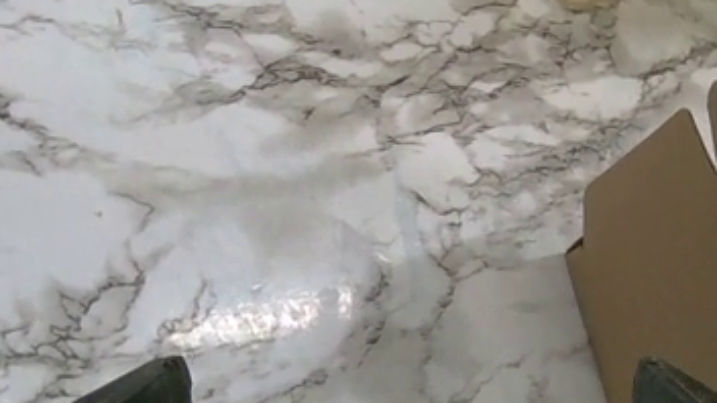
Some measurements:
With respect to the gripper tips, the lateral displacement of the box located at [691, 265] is 10.0 centimetres right.
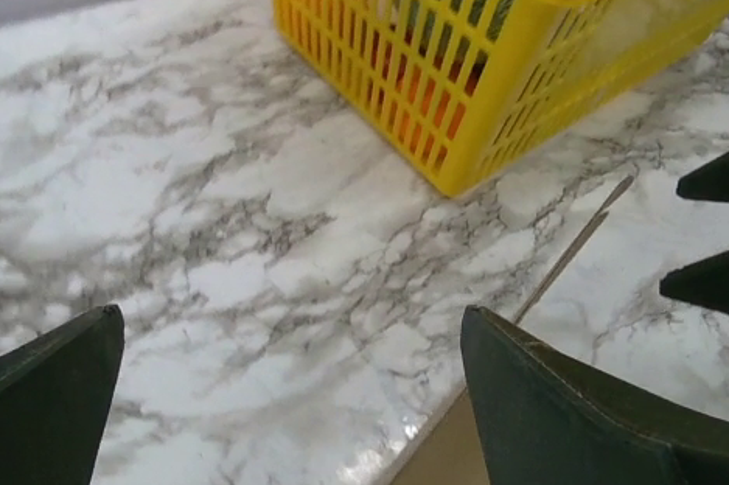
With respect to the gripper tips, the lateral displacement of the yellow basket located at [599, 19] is 18.2 centimetres right.
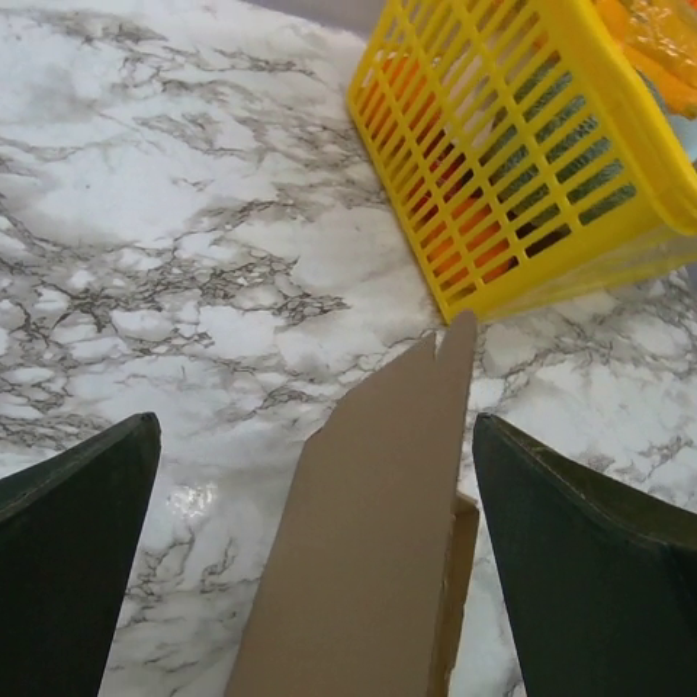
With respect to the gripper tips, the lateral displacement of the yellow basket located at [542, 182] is 14.2 centimetres right.
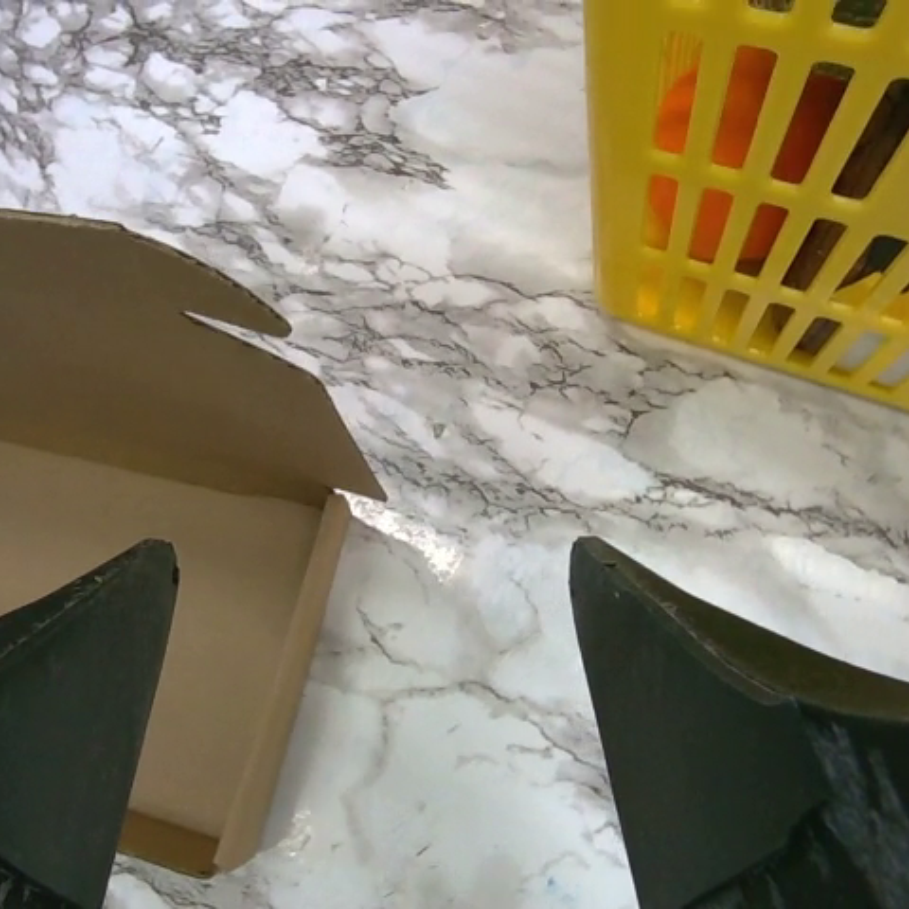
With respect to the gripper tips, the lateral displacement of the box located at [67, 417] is 11.1 centimetres left.
